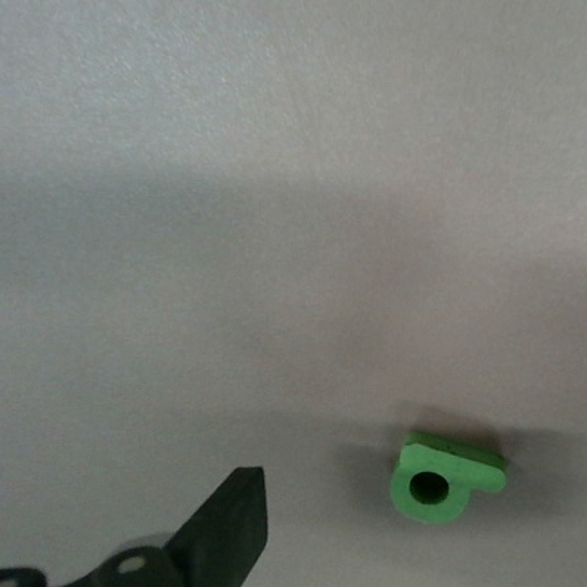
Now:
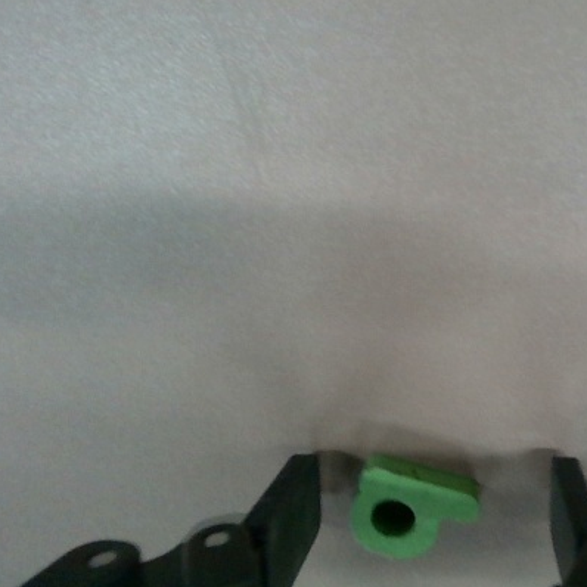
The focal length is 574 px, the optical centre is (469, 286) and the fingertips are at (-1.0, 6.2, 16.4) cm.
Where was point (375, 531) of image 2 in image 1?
[412, 499]
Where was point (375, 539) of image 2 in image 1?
[412, 506]
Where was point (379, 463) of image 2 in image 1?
[417, 439]
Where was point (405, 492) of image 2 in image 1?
[440, 465]
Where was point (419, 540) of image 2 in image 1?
[452, 507]
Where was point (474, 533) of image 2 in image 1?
[500, 501]
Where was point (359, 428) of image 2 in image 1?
[396, 406]
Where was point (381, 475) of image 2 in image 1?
[419, 450]
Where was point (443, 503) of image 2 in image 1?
[473, 475]
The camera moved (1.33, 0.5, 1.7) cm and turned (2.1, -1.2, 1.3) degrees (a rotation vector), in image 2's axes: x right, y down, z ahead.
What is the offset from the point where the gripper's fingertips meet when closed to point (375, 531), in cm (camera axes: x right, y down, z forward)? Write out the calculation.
Match in image 1: (412, 499)
Lens distortion: small
With the camera's turn undone = (412, 499) rotated by (-2.1, 1.2, -1.3) degrees = (429, 524)
Shift in x = 429 - 375 = 54 px
Pixels from centre = 429 - 469 = -40 px
Depth = (focal length · move right - pixels from centre · move ahead) / shift = (574 · 1.33 - (-40) · 1.7) / 54 = (763.42 - (-68)) / 54 = 831.42 / 54 = 15.4 cm
Right of the camera = (x - centre x) · depth / focal length = (375 - 469) · 15.4 / 574 = -2.5 cm
Down from the camera = (y - centre y) · depth / focal length = (531 - 286) · 15.4 / 574 = 6.6 cm
From the fingertips = (right, down, depth) - fingertips = (-2.5, 6.6, 15.4) - (-1.0, 6.2, 16.4) = (-1.5, 0.4, -1.0) cm
Between the fingers? yes
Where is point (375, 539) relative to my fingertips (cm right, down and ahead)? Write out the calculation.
Match in image 1: (412, 506)
Lens distortion: small
With the camera's turn undone = (412, 506) rotated by (-2.1, 1.2, -1.3) degrees = (429, 531)
Shift in x = 429 - 375 = 54 px
Pixels from centre = 429 - 469 = -40 px
Depth = (focal length · move right - pixels from centre · move ahead) / shift = (574 · 1.33 - (-40) · 1.7) / 54 = (763.42 - (-68)) / 54 = 831.42 / 54 = 15.4 cm
Right of the camera = (x - centre x) · depth / focal length = (375 - 469) · 15.4 / 574 = -2.5 cm
Down from the camera = (y - centre y) · depth / focal length = (539 - 286) · 15.4 / 574 = 6.8 cm
From the fingertips = (right, down, depth) - fingertips = (-2.5, 6.8, 15.4) - (-1.0, 6.2, 16.4) = (-1.5, 0.6, -1.0) cm
Between the fingers? yes
